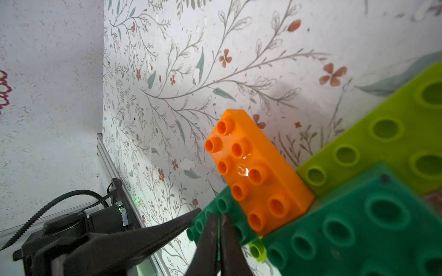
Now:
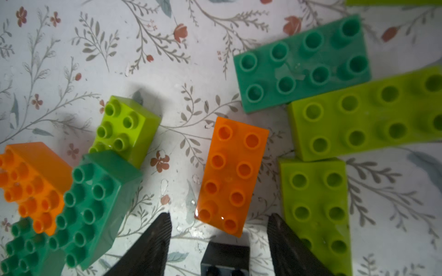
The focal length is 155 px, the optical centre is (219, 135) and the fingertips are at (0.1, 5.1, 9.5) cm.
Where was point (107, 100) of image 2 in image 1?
[342, 63]
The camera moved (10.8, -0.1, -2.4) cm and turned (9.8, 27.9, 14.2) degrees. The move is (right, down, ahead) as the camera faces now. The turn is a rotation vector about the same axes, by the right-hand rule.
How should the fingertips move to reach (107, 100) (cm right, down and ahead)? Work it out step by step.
Match in image 1: (342, 63)
Lens distortion: small
Corrected for the turn = (342, 63) rotated by (-9.8, -27.9, -14.2) degrees = (232, 90)
Disparity in x = 232 - 107 = 125 px
Pixels from centre = 232 - 219 = 13 px
Depth = (focal length * move right - pixels from centre * move ahead) / disparity = (155 * 10.8 - 13 * (-2.4)) / 125 = (1674 - (-31.2)) / 125 = 1705.2 / 125 = 13.6 cm
Right of the camera: about -9.8 cm
Down from the camera: about -2.9 cm
From the fingertips = (right, down, depth) - fingertips = (-9.8, -2.9, 13.6) - (0.1, 5.1, 9.5) = (-9.9, -8.0, 4.1) cm
Between the fingers? no
